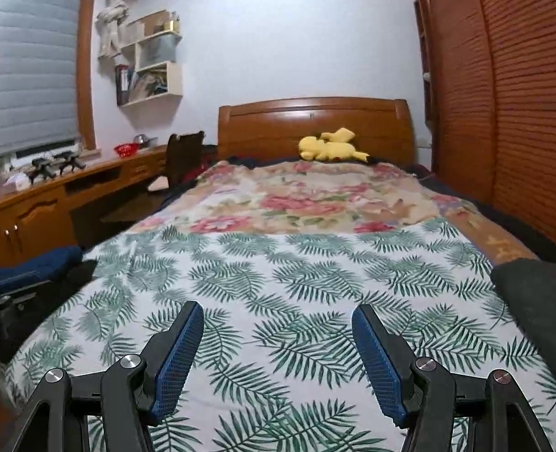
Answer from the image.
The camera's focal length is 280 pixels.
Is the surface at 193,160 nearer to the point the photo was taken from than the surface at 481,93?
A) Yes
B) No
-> B)
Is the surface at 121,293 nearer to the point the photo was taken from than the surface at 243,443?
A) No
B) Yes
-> A)
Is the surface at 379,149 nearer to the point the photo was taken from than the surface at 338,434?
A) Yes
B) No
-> B)
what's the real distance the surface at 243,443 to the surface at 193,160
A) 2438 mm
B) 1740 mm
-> B)
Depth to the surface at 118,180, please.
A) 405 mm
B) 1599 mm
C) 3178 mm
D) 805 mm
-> B)
